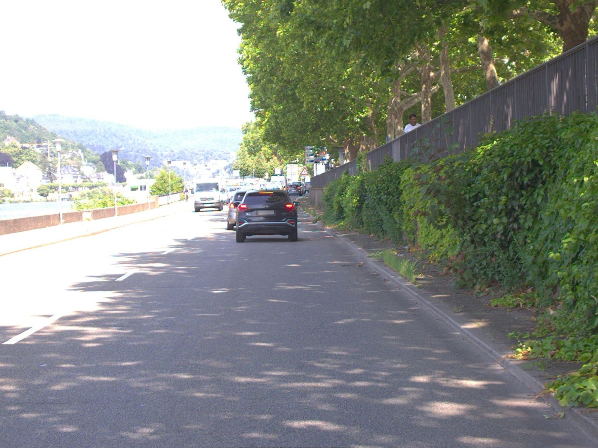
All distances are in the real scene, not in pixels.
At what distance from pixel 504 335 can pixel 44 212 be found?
49229 mm

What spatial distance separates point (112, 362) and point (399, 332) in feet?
11.6

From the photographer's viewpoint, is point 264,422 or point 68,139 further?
point 68,139

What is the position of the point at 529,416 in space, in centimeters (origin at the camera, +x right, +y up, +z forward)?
(153, -127, 850)

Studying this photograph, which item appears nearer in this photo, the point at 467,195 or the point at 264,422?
the point at 264,422

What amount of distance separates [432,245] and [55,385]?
16647 mm

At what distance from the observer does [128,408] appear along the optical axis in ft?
29.2

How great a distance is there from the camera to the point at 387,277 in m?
22.0

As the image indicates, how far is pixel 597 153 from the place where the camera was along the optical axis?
11419mm

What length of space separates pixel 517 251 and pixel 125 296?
5849 mm

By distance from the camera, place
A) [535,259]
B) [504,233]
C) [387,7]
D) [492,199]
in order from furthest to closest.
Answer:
[387,7] > [492,199] > [504,233] > [535,259]

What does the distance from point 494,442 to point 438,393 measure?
186cm

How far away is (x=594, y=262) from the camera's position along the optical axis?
10.2m

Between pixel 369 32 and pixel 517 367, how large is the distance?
17665mm

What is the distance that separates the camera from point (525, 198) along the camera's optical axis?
14.2 metres

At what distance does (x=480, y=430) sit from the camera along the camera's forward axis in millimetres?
7995

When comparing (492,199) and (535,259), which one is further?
(492,199)

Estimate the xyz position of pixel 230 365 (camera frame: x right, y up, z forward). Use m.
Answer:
(-0.59, -1.21, 10.99)

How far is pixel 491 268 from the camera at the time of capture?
52.5 ft

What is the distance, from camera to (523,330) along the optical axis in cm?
1250

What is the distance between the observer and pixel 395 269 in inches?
889

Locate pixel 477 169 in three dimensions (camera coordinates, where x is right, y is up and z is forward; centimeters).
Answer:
(241, 74, 1735)

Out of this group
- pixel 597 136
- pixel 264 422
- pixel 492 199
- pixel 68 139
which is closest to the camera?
pixel 264 422
